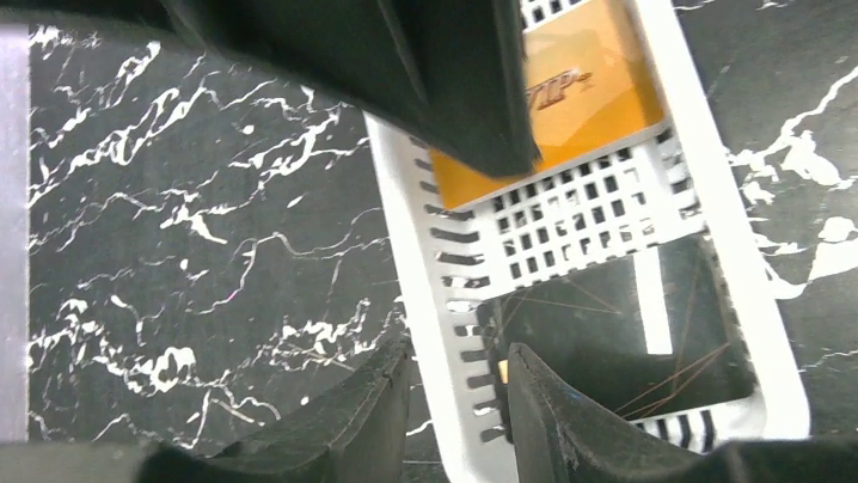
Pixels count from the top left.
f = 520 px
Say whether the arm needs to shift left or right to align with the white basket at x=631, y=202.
right

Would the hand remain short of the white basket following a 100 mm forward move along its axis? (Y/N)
N

